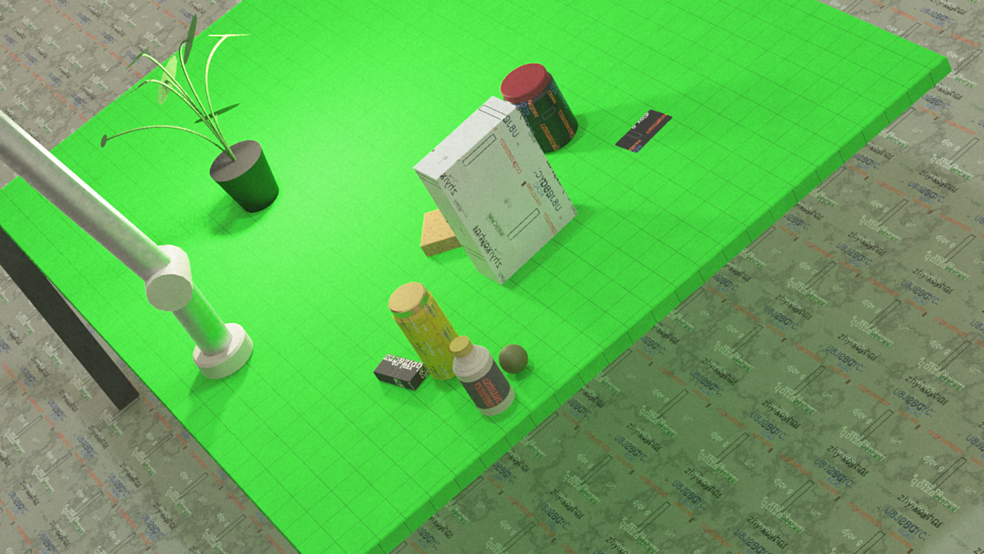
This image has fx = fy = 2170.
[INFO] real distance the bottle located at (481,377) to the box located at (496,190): 0.32 m
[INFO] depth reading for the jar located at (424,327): 3.09 m
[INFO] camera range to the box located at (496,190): 3.20 m
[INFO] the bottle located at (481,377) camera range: 3.02 m
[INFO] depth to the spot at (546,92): 3.38 m
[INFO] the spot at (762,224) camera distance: 3.12 m
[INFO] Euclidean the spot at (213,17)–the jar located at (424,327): 2.71 m
